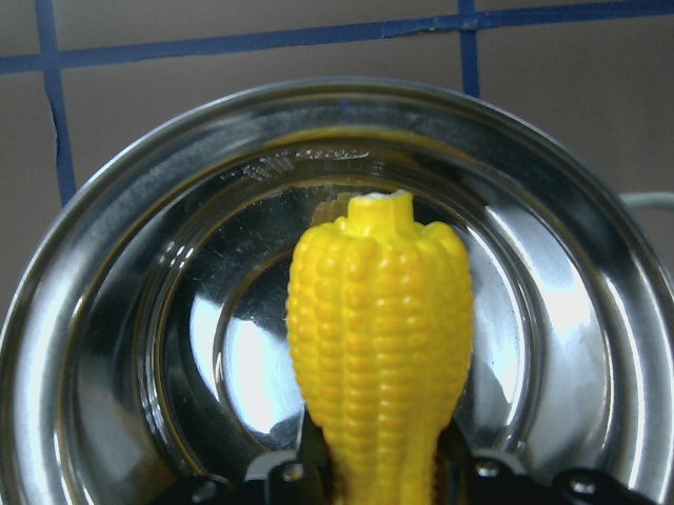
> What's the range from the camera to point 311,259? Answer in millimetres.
120 millimetres
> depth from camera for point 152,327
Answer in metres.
0.228 metres
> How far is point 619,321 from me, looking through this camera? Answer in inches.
7.2 inches
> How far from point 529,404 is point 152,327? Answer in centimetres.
18.1 centimetres
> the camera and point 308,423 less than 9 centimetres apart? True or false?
False
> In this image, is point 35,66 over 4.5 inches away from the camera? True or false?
True
